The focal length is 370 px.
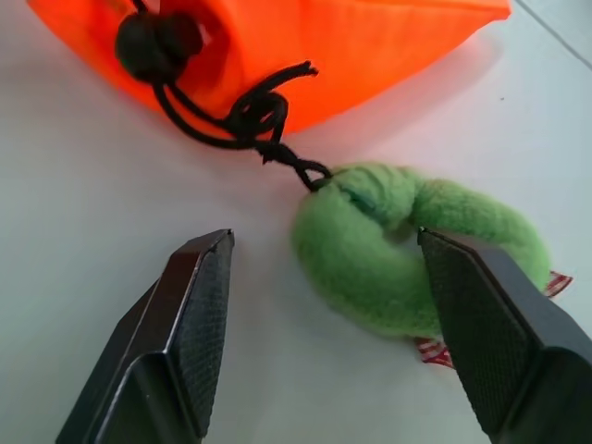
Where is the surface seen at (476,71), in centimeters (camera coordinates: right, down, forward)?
(8.9, -7.2, 17.3)

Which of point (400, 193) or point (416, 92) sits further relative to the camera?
point (416, 92)

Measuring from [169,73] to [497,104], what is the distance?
0.145 meters

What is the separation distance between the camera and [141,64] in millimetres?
90

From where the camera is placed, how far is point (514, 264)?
7.2cm

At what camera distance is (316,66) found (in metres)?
0.106

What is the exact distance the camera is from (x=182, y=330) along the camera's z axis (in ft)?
0.204

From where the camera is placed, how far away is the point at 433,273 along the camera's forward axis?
9.5cm

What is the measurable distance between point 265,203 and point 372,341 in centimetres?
5.1

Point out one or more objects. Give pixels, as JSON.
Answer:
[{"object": "fuzzy green ring", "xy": [407, 249]}]

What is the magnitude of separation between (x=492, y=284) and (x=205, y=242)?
6.0 centimetres

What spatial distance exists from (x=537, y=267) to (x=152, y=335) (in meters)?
0.094

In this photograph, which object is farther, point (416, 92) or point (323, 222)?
point (416, 92)

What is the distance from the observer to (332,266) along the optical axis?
0.322ft

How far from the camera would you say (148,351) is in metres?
0.058

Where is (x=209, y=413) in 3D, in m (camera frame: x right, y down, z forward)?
(-0.017, 0.039, 0.073)

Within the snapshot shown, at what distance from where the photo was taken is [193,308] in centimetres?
6.8
